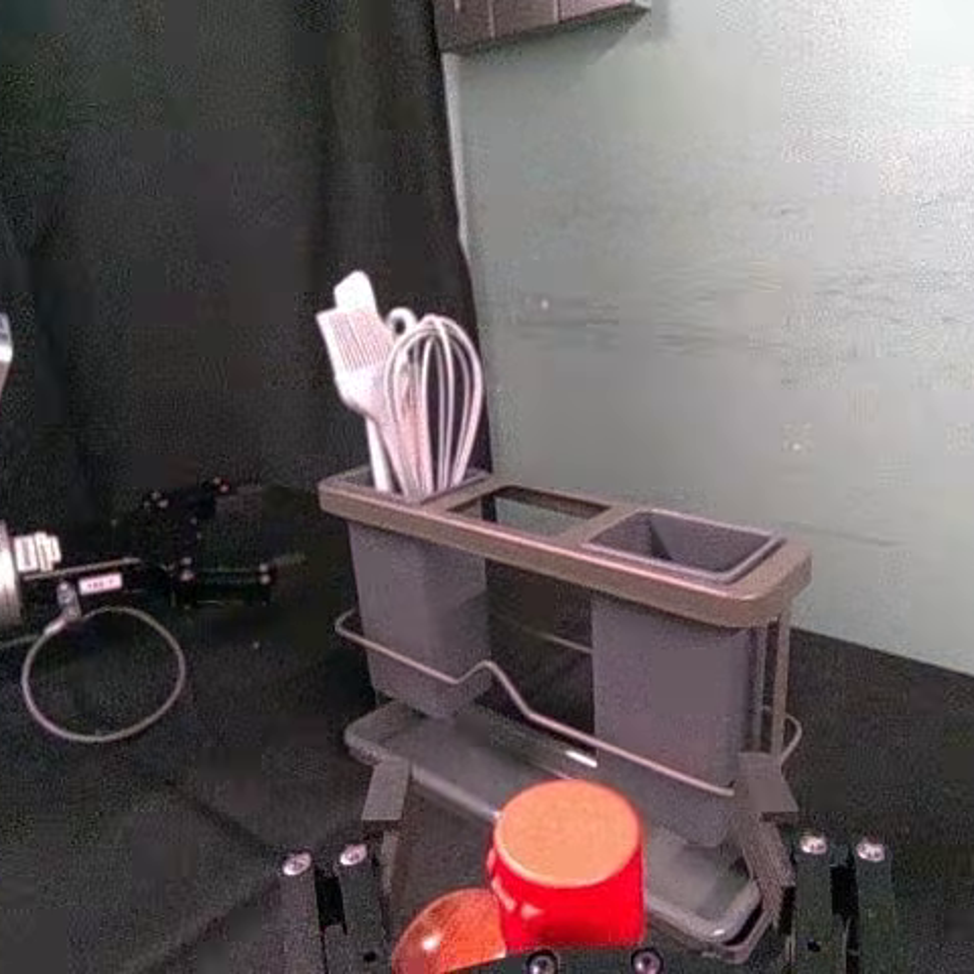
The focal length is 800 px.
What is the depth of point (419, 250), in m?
0.99
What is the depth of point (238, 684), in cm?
52.5
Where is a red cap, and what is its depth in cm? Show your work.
Pixel: (565, 863)
Edge pixels: (487, 868), (641, 860)
Apparent span = sqrt((641 - 487)**2 + (868 - 860)**2) = 154 px
Physical span ~ 3.0 cm
Distance = focal length * physical span / apparent span = 800 * 3.0 / 154 = 15.6 cm
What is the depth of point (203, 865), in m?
0.38
